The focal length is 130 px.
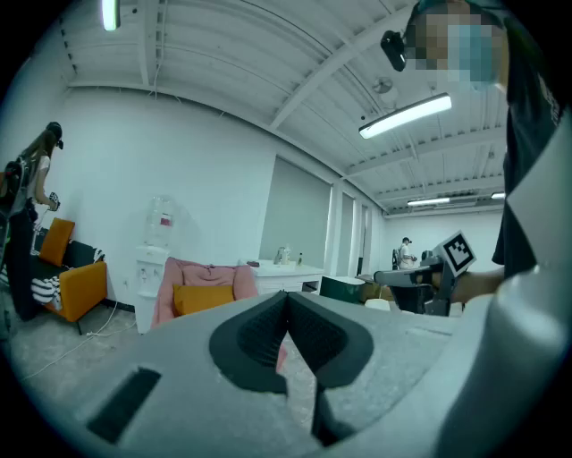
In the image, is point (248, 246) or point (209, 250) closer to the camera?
point (209, 250)

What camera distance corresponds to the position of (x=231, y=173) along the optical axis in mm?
1609

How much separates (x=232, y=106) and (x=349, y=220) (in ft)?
11.375

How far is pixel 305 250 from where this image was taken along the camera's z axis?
240.6 cm

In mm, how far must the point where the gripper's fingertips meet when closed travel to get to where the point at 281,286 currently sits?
1415

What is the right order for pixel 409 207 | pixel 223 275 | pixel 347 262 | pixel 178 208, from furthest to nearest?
pixel 409 207
pixel 347 262
pixel 178 208
pixel 223 275

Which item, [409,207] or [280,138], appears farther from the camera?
[409,207]

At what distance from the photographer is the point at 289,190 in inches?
88.88

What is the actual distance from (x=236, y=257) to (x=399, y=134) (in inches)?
119.21

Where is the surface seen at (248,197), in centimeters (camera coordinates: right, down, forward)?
(-49.7, -37.4, 172.7)

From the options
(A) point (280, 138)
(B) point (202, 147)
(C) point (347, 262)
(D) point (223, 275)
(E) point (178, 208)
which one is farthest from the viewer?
(C) point (347, 262)

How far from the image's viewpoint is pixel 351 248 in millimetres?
3378

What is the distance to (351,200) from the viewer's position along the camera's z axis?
11.482 feet

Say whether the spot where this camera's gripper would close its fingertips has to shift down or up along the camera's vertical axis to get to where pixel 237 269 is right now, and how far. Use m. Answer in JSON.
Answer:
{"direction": "down", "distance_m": 0.300}

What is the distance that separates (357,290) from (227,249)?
208.4cm

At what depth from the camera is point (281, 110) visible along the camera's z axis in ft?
4.712

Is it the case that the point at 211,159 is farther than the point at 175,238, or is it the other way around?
the point at 211,159

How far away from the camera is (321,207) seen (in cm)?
274.3

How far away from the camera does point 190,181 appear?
52.47 inches

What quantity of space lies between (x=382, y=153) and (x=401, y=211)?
319.9cm

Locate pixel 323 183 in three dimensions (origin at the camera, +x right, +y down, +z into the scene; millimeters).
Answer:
(819, -915, 2830)

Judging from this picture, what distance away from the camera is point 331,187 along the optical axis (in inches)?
118.64

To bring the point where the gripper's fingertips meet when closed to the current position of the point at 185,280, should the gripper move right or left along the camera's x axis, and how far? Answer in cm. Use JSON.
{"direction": "left", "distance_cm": 68.0}

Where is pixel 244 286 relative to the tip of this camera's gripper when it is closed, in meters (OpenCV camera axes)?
(-0.306, 0.389, 0.794)

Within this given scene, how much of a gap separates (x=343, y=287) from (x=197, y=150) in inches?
108.29

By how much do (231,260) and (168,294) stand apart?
99.7 cm

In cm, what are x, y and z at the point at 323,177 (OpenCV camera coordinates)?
(80.9, -101.6, 270.9)
